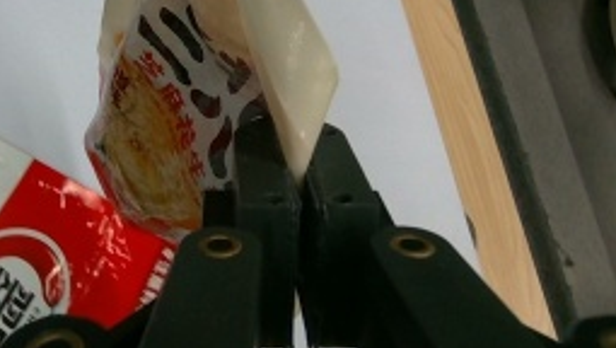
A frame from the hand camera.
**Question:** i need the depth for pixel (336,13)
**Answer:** 414 mm

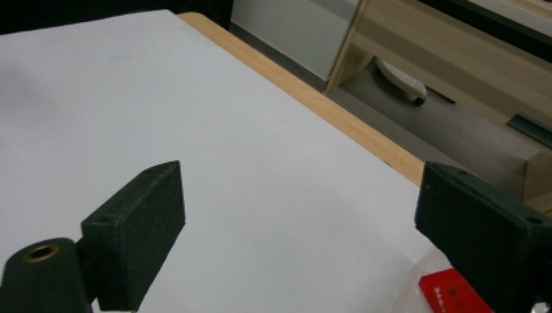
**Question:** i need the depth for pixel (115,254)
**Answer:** 63 mm

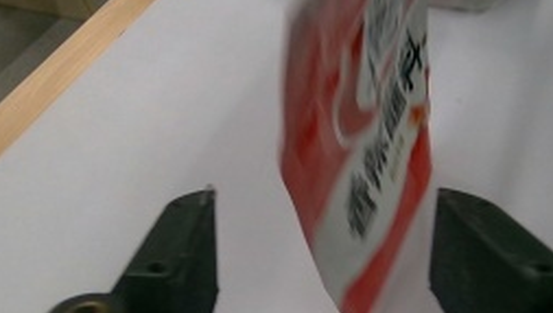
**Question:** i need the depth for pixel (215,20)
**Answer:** 480 mm

